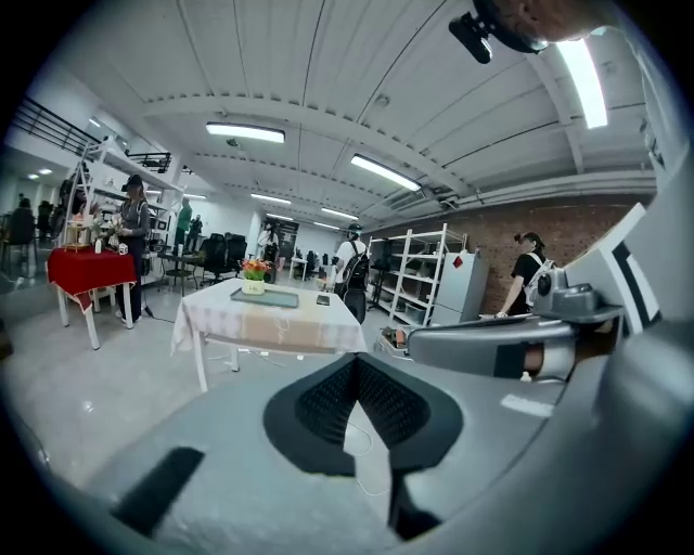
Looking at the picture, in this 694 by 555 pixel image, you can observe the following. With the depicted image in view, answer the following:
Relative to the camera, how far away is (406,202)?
138.05 inches

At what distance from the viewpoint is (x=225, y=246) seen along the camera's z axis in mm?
3218

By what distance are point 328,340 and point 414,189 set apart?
2.78 meters

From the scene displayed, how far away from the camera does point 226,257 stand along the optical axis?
3.28 meters

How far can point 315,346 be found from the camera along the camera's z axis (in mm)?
674

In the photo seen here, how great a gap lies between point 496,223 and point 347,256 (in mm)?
2560

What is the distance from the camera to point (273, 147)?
2.44 metres

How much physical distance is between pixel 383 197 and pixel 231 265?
4.11 meters

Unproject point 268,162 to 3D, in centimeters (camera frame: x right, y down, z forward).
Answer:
(-182.8, -252.3, 296.8)

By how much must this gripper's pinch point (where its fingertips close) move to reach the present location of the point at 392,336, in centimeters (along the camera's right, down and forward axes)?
(48.1, 67.5, 174.5)

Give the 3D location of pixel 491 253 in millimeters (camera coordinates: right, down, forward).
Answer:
(2325, -374, 2204)

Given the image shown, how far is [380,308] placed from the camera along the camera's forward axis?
4.13m

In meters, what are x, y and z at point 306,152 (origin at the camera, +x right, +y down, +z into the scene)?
(-0.827, -2.292, 2.554)

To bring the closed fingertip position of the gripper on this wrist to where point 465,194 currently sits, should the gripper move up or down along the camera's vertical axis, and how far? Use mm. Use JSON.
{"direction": "up", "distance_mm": 1566}

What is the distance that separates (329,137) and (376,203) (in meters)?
2.36

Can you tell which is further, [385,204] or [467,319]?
[385,204]

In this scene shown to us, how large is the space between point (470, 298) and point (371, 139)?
2.63 m

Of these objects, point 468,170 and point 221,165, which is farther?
point 221,165

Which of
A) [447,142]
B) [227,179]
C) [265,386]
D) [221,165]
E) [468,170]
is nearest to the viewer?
[265,386]

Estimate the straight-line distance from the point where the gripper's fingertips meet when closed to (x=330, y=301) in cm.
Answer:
91.9

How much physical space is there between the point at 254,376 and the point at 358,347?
1040mm

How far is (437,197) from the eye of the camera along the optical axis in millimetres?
2901

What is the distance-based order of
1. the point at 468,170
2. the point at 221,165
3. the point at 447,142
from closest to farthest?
the point at 447,142 < the point at 468,170 < the point at 221,165

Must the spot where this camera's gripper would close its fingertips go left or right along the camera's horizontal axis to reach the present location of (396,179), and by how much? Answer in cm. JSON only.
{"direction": "right", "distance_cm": 71.4}

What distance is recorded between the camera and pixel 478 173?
6.603 ft

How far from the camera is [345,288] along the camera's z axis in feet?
6.23
